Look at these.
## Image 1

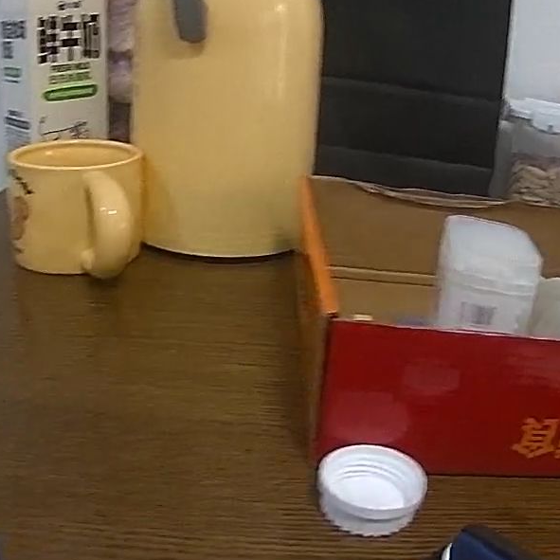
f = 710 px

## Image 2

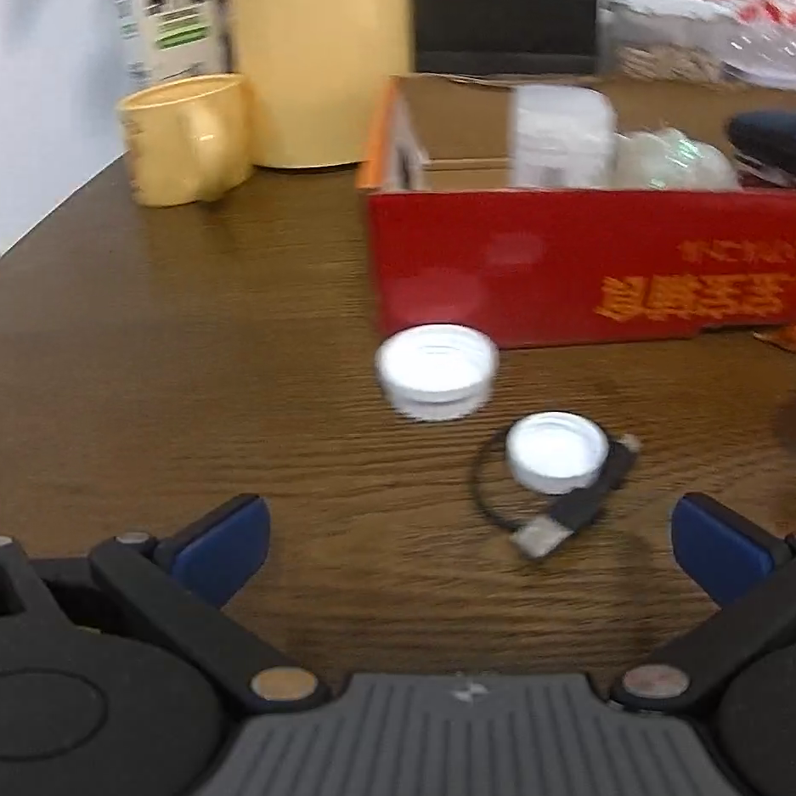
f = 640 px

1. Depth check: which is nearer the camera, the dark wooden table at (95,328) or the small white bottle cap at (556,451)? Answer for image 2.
the small white bottle cap
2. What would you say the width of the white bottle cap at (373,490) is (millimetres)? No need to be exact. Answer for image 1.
43 millimeters
